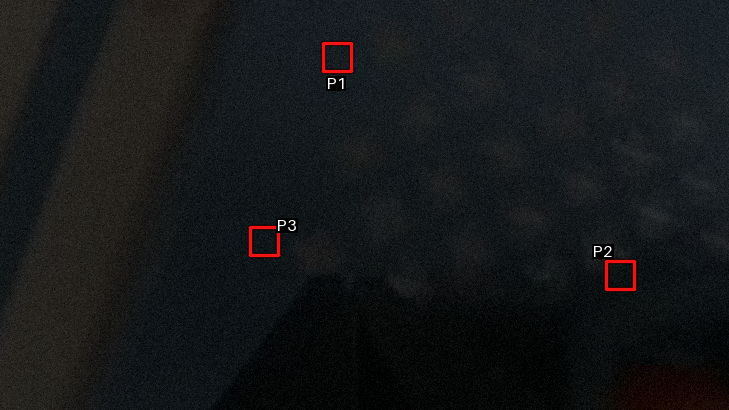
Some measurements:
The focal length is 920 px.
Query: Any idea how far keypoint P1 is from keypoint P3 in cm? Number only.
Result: 2.6
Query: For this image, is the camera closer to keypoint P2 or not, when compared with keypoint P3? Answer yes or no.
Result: no
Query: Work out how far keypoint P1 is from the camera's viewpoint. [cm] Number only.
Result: 12.2
